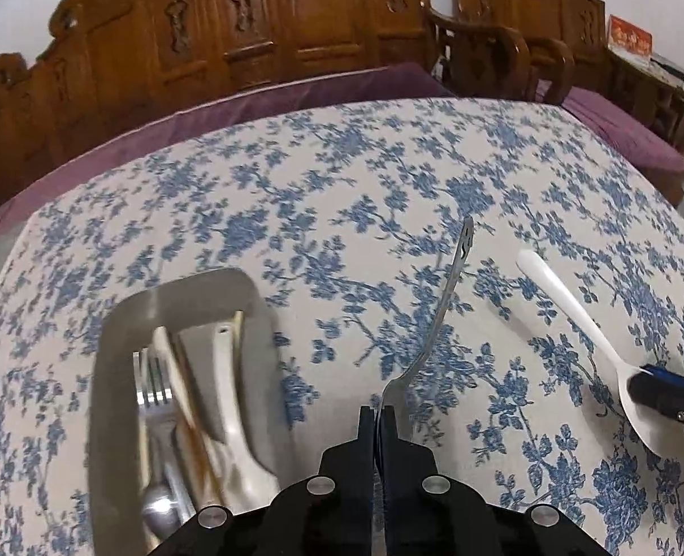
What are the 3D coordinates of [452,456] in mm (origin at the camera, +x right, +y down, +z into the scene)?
(65, 106, 180)

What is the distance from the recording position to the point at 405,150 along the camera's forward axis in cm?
40.7

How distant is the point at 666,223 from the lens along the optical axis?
0.315m

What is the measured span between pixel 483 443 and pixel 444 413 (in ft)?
0.104

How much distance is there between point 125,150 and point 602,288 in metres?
1.124

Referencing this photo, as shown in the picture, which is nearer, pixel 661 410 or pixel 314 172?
pixel 661 410

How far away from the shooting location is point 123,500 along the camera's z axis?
0.154 m

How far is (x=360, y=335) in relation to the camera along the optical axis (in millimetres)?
243

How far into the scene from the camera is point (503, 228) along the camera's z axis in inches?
12.04

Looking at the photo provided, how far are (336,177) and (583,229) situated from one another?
27.4cm

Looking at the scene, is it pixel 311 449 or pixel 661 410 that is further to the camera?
pixel 311 449

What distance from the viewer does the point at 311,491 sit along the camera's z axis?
7.2 cm

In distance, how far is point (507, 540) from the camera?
5.4 cm

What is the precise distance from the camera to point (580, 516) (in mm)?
139

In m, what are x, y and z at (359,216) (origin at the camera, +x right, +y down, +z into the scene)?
(0.016, -0.059, 0.327)

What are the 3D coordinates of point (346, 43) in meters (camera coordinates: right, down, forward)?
(-0.006, -0.775, 0.953)

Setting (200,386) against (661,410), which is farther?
(200,386)

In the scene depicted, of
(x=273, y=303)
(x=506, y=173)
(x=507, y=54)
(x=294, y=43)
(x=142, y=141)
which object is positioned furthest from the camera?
(x=294, y=43)

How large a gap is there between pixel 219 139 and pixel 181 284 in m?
0.352

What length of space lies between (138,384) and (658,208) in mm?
634

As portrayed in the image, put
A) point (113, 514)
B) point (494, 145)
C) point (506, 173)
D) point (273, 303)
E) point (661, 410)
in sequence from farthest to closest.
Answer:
point (494, 145) → point (506, 173) → point (273, 303) → point (113, 514) → point (661, 410)

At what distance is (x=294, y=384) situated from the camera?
22.2 centimetres

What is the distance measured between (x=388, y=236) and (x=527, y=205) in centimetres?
16.3
